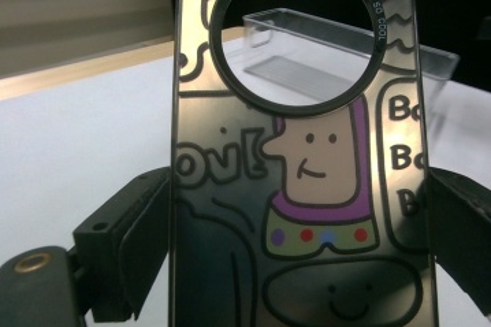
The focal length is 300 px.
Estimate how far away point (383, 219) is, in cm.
7.9
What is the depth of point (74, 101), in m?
0.317
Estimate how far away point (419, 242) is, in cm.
8.0
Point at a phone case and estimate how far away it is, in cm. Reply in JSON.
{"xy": [298, 249], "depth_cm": 7.7}
